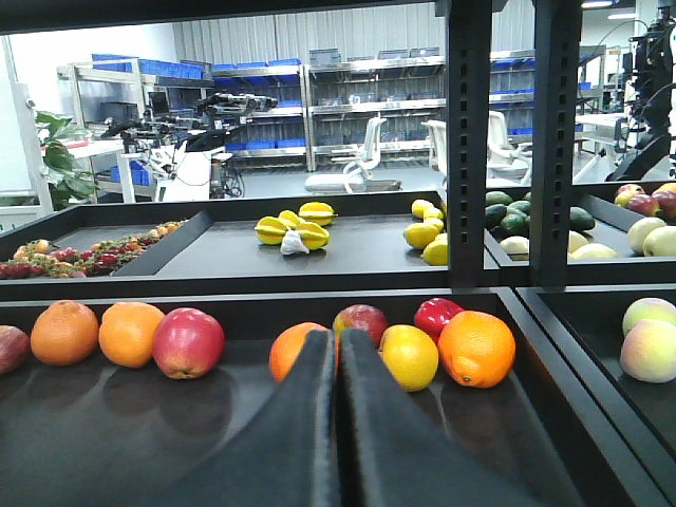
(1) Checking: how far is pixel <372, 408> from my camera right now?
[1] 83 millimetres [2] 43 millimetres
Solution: [1]
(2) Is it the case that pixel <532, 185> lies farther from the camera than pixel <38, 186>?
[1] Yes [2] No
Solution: [2]
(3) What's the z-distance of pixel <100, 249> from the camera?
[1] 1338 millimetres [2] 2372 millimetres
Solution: [1]
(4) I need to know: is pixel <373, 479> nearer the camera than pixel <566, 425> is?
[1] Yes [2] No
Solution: [1]
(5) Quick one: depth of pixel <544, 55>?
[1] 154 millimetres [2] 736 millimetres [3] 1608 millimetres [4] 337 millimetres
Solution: [2]
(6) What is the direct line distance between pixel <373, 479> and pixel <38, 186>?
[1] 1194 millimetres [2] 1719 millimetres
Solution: [2]
